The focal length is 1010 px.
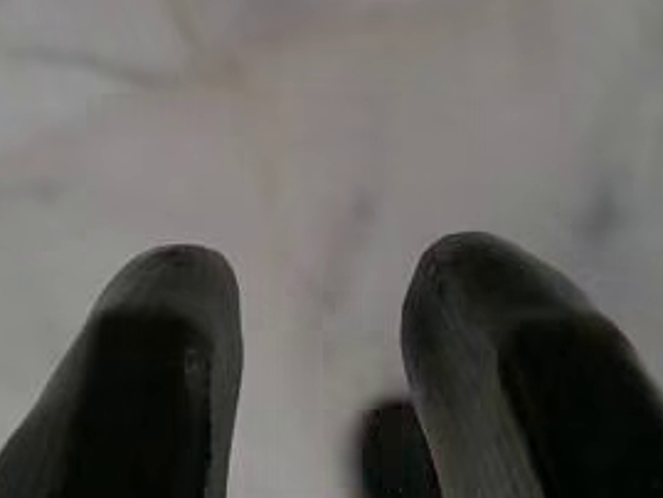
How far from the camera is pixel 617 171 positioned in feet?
2.207

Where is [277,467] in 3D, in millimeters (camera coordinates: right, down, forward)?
(-37, 145, 674)

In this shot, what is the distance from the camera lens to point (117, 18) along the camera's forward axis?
2.306 ft

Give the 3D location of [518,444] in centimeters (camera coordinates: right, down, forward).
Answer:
(1.3, 1.3, 7.0)

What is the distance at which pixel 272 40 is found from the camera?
687 mm

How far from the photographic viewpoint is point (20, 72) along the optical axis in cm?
71.3

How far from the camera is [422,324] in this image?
9.7 centimetres

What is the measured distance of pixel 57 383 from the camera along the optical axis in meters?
0.088

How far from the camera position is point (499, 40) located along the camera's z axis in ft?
2.230

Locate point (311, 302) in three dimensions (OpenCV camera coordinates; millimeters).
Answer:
(-14, 36, 677)

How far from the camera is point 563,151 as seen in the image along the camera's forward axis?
67.4cm

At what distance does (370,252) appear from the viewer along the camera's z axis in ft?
2.220

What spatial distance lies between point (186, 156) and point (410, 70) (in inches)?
6.42
